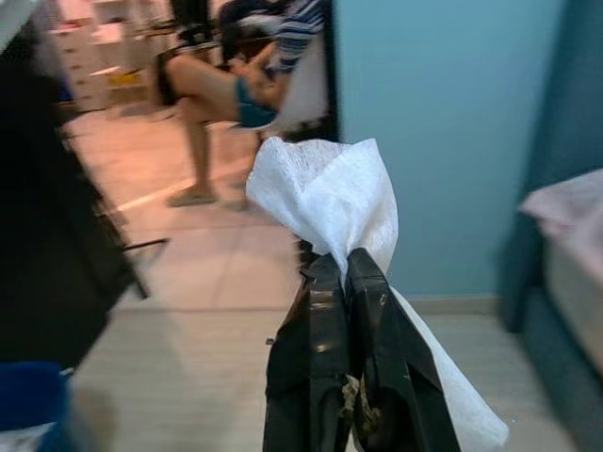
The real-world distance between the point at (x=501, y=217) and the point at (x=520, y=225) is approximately 4.6 centimeters.
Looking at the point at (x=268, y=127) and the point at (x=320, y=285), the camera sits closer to the point at (x=320, y=285).
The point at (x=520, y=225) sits 88.5 centimeters from the camera.
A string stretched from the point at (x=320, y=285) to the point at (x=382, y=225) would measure 4.2 centimeters.
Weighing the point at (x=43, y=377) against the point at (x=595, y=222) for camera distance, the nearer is the point at (x=595, y=222).
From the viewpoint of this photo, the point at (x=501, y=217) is 91.8 centimeters away.
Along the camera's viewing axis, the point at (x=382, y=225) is 11.5 centimeters out.
